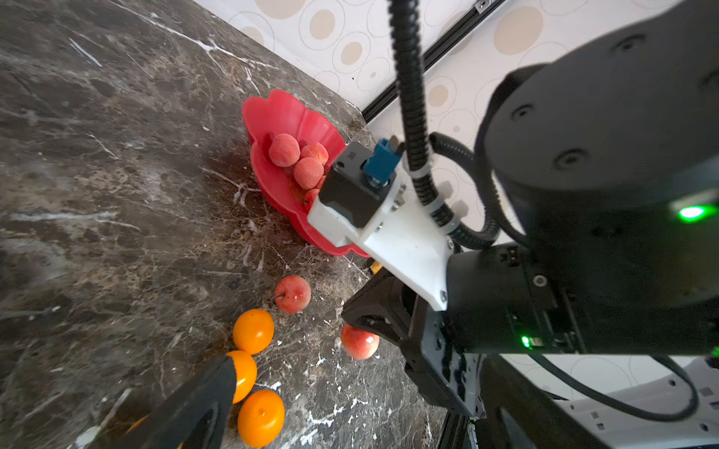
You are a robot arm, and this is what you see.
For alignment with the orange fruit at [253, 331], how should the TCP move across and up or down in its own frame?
The gripper should go 83 mm to the left and 76 mm down.
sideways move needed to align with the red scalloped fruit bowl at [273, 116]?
114 mm to the left or so.
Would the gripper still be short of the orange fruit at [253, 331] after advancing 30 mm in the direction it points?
Yes
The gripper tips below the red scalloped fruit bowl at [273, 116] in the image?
Yes.
